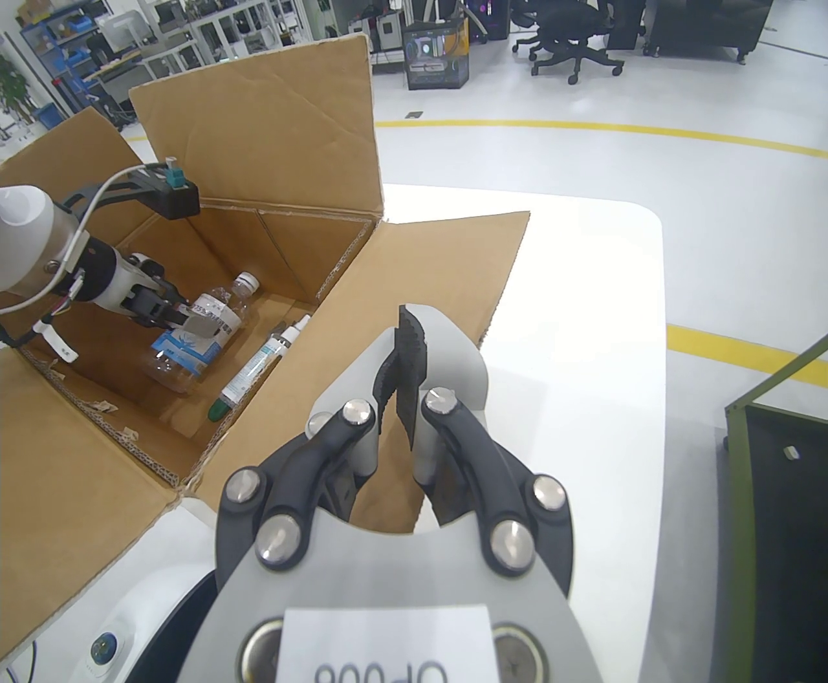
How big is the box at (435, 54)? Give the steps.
True size ≈ 51.3 cm
Edges: (404, 56), (468, 52)
Size in pixels = sqrt((468 - 404)^2 + (56 - 52)^2) = 64 px
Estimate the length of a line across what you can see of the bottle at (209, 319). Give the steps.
True size ≈ 17.8 cm
Edges: (158, 382), (248, 273)
Size in pixels = sqrt((248 - 158)^2 + (382 - 273)^2) = 141 px
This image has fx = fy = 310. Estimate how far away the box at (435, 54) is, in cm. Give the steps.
Distance from the camera = focal length * true size / size in pixels = 310 * 51.3 / 64 = 248.5 cm
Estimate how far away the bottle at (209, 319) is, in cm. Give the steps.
Distance from the camera = focal length * true size / size in pixels = 310 * 17.8 / 141 = 39.1 cm
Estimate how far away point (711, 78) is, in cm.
188.7
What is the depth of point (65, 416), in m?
0.192
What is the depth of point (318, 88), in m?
0.221
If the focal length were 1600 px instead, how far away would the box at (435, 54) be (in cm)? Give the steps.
Distance from the camera = focal length * true size / size in pixels = 1600 * 51.3 / 64 = 1282.5 cm
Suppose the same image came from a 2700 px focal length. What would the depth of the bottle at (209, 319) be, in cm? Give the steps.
Distance from the camera = focal length * true size / size in pixels = 2700 * 17.8 / 141 = 340.9 cm
